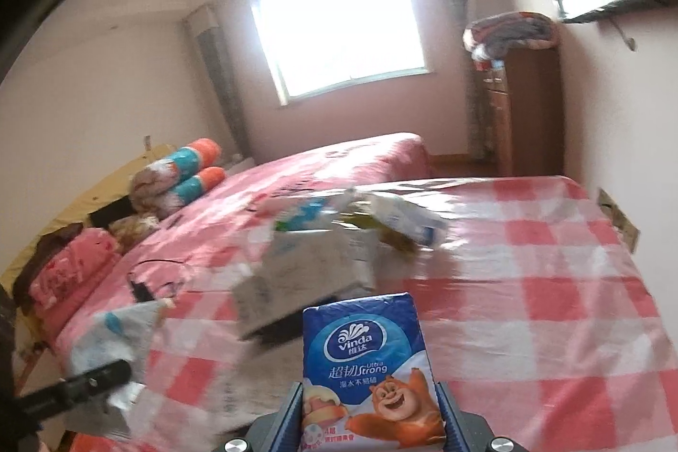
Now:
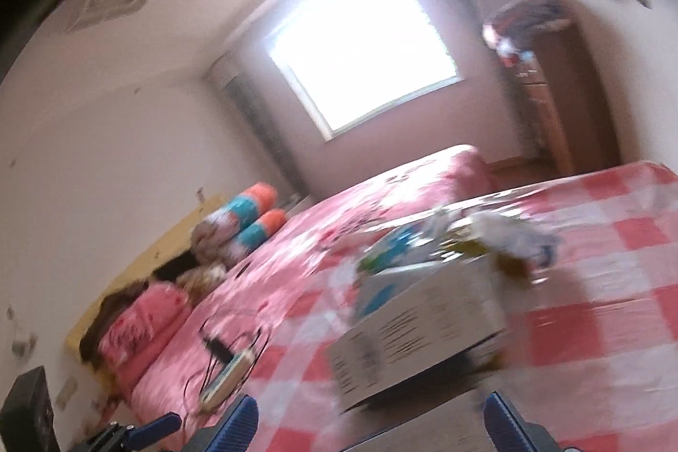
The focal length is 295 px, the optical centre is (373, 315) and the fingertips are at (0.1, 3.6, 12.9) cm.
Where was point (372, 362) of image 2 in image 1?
[265, 300]
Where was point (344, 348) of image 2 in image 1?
[246, 289]
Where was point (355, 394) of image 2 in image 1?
[249, 325]
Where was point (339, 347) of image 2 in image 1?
[242, 289]
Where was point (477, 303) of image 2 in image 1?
[348, 261]
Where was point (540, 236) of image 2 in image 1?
[428, 219]
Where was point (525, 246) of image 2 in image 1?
[411, 225]
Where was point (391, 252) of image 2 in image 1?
[302, 217]
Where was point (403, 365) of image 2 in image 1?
[287, 303]
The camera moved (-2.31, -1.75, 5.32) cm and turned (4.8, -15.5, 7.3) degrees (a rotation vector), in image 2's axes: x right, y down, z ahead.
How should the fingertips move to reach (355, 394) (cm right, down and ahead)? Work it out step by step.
In image 1: (249, 325)
Lens distortion: small
With the camera's turn undone = (249, 325) rotated by (-4.8, 15.5, -7.3) degrees = (338, 358)
Disparity in y = 358 − 394 = -36 px
Pixels from centre = 358 − 315 = 43 px
Depth = (focal length × move down − pixels from centre × move ahead) ÷ disparity = (295 × (-1.75) − 43 × 5.32) ÷ (-36) = (-516.25 − 228.76) ÷ (-36) = -745.01 ÷ (-36) = 20.7 cm
Right of the camera ≈ -1.3 cm
Down from the camera ≈ 5.7 cm
Offset = (right, down, depth) − fingertips = (-1.3, 5.7, 20.7) − (0.1, 3.6, 12.9) = (-1.4, 2.1, 7.8) cm
Would closing now pinch that exact spot? no
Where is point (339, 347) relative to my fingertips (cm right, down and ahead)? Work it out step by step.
In image 1: (242, 289)
Lens distortion: too large to triangulate
Depth ≈ 22.2 cm
Right of the camera = (x − centre x) × depth ÷ focal length = (339 − 373) × 22.2 ÷ 295 = -2.6 cm
Down from the camera = (y − centre y) × depth ÷ focal length = (347 − 315) × 22.2 ÷ 295 = 2.4 cm
Offset = (right, down, depth) − fingertips = (-2.6, 2.4, 22.2) − (0.1, 3.6, 12.9) = (-2.7, -1.2, 9.3) cm
Would closing now pinch that exact spot? no
